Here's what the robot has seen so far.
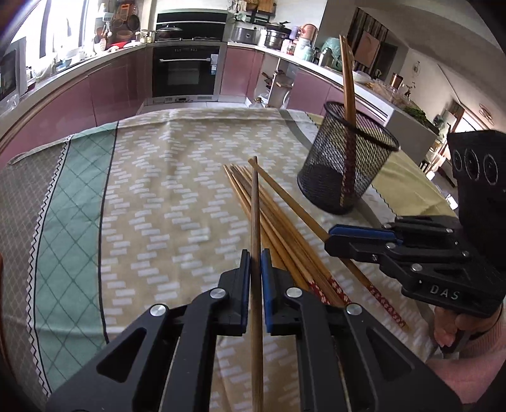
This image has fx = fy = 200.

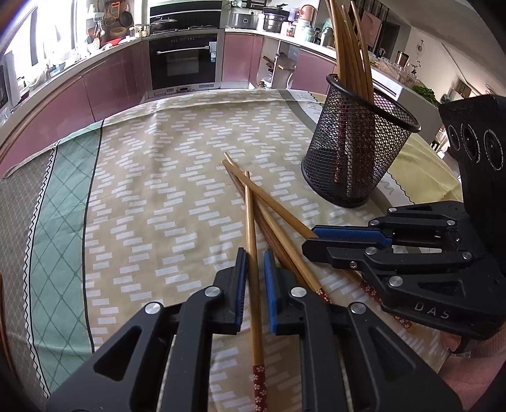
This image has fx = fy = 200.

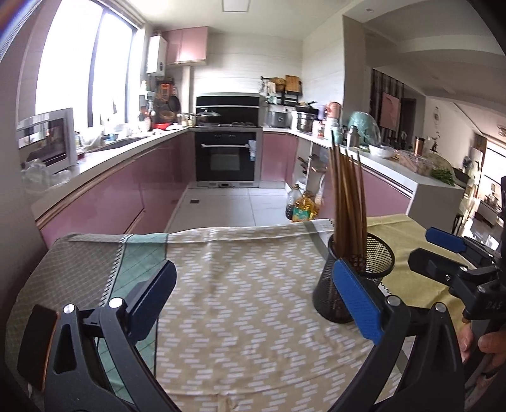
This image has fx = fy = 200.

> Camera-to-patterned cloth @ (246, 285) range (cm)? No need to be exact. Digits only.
27
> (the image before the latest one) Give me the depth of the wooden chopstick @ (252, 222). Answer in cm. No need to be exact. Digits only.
14
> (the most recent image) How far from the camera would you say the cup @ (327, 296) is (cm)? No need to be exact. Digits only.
21
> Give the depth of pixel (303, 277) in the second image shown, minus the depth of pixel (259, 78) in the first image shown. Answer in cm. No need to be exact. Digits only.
-166
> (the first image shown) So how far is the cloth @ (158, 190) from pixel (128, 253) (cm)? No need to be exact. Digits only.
7
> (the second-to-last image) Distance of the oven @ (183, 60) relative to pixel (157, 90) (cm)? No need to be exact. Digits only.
47
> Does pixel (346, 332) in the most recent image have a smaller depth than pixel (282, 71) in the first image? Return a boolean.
true
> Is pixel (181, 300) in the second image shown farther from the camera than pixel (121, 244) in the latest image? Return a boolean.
false
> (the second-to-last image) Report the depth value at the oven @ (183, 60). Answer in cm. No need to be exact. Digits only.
161
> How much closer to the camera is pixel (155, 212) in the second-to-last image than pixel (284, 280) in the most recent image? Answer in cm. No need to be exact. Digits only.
14
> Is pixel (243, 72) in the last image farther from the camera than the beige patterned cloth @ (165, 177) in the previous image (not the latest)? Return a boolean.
true
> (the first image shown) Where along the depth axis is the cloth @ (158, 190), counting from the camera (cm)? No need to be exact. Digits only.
17
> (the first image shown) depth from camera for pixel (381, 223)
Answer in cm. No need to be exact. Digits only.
21
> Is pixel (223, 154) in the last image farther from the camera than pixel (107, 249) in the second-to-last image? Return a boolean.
true
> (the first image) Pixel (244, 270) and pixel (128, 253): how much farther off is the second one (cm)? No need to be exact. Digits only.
3
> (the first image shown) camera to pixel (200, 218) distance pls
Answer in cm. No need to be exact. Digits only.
16
